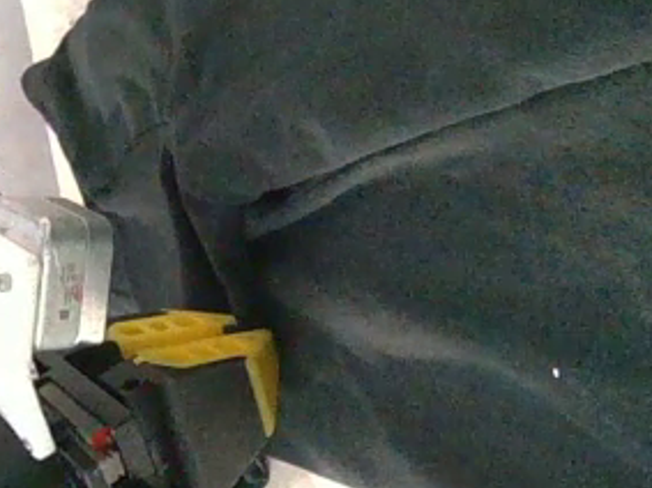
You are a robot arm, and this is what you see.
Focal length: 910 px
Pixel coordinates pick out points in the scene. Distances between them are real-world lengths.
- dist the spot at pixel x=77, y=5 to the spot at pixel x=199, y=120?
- About 0.247 metres
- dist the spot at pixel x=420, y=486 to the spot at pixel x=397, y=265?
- About 0.071 metres
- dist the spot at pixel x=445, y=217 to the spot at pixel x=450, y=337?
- About 0.034 metres
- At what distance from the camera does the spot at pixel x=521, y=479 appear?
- About 0.240 metres
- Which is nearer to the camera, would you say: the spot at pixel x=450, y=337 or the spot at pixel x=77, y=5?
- The spot at pixel x=450, y=337
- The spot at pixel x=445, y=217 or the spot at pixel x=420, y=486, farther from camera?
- The spot at pixel x=420, y=486
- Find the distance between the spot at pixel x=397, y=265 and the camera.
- About 0.271 metres
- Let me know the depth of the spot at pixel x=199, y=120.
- About 0.324 metres
